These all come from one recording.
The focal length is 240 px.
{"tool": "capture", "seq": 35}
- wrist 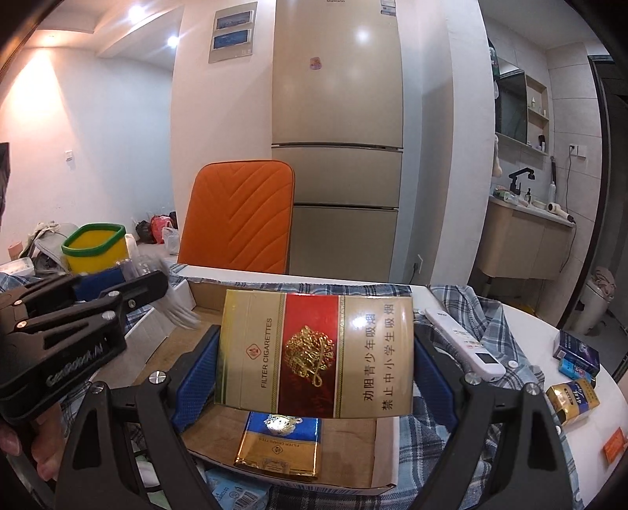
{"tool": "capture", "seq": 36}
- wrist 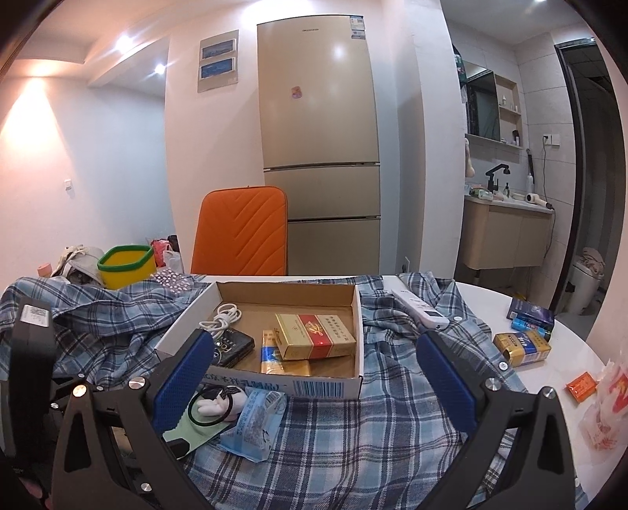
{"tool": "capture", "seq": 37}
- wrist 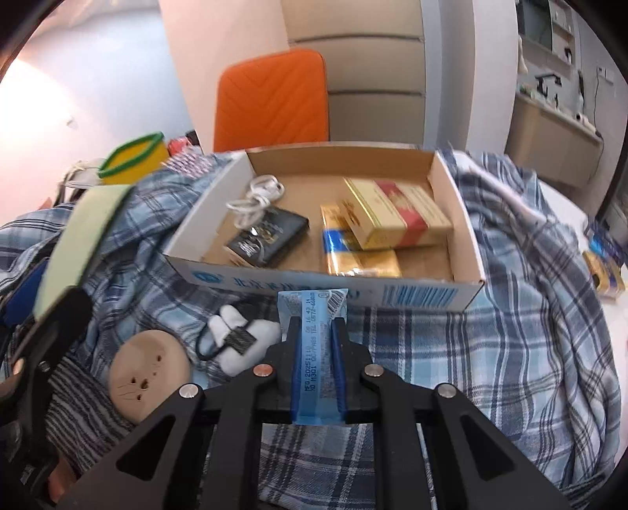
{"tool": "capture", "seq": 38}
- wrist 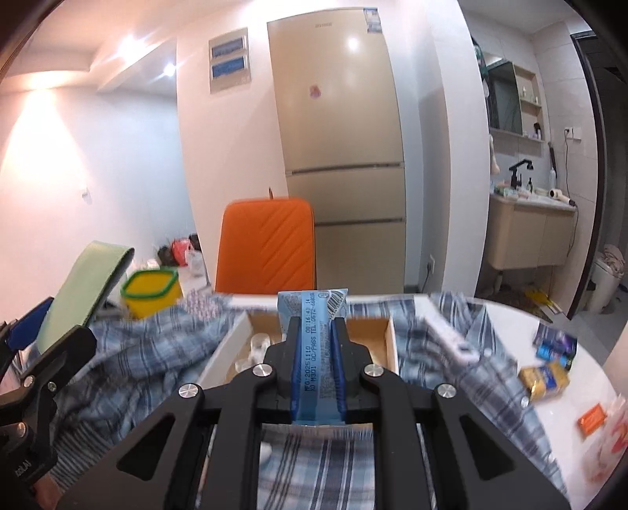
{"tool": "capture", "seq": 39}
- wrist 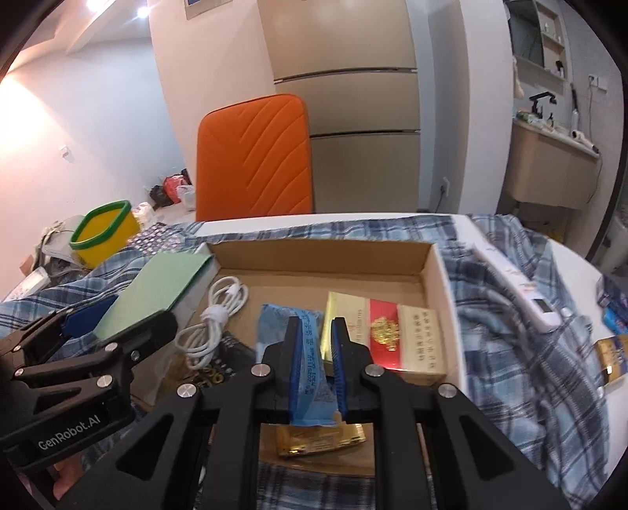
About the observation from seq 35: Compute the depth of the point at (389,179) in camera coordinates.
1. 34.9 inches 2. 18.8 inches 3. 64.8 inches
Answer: 1
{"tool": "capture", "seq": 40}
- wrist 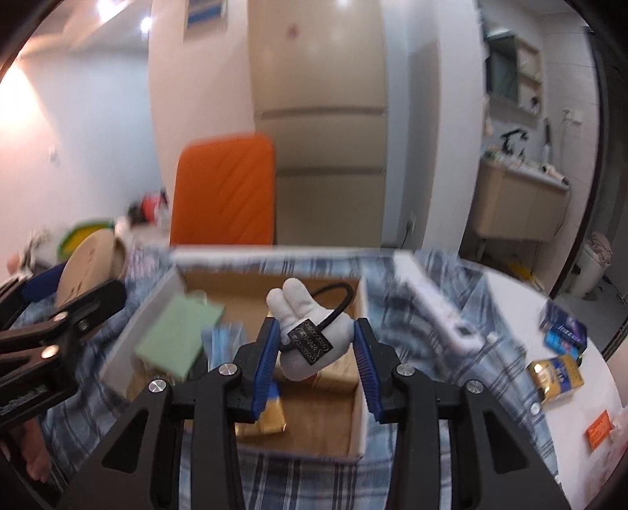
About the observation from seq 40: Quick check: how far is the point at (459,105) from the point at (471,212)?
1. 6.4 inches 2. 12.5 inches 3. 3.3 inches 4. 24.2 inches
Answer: 4
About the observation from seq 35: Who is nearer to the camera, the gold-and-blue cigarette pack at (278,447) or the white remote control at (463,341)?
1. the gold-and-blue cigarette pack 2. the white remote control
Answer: 1
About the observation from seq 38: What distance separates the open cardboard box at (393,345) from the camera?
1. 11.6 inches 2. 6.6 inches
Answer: 1
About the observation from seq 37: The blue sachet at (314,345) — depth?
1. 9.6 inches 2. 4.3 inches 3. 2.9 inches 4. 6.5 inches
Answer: 2
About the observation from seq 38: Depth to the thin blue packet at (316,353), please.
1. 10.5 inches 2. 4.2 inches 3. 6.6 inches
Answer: 2
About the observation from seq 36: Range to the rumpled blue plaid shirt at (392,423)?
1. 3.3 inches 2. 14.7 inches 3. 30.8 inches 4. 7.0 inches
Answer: 4
